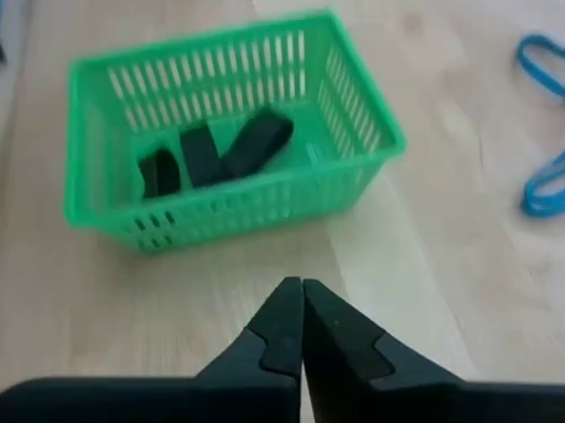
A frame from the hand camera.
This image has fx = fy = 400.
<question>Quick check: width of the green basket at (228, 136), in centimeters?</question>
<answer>15.0 centimeters</answer>
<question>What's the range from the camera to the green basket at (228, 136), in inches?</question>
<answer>10.1 inches</answer>
